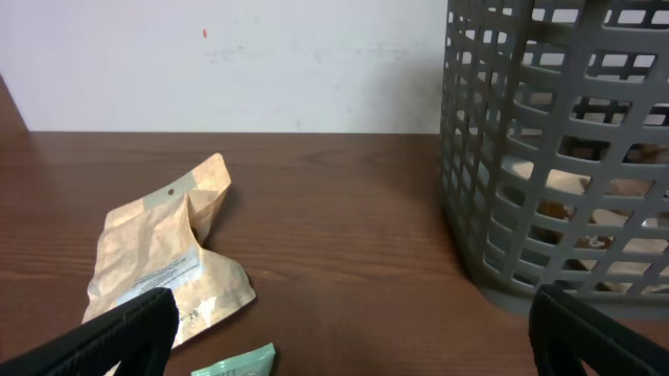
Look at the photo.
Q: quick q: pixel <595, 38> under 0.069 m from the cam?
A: no
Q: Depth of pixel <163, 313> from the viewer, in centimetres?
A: 8.5 cm
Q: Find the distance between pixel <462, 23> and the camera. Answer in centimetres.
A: 29.0 cm
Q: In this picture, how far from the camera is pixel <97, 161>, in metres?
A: 0.520 m
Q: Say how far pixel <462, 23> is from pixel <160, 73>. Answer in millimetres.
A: 489 mm
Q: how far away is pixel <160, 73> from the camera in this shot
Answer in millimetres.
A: 563 mm
